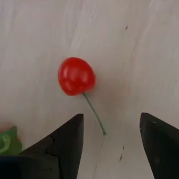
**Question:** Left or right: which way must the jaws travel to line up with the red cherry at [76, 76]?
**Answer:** Left

